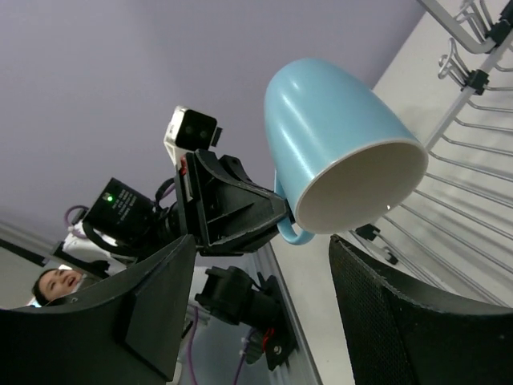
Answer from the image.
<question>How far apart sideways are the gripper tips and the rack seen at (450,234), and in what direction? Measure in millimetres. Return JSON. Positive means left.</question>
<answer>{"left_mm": -217}</answer>
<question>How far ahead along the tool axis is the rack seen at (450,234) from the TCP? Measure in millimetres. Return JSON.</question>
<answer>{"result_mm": 117}</answer>
